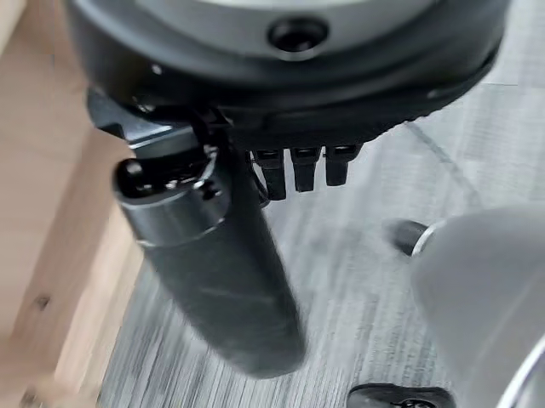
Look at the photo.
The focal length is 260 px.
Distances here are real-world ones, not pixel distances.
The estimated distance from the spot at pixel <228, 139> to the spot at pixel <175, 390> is 0.80 m.
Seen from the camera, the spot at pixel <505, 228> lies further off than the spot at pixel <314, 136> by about 0.08 m.
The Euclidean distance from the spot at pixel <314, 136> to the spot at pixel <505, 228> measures 0.15 m.
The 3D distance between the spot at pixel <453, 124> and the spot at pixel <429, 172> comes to 0.13 m.
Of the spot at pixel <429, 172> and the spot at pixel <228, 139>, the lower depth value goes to the spot at pixel <228, 139>.
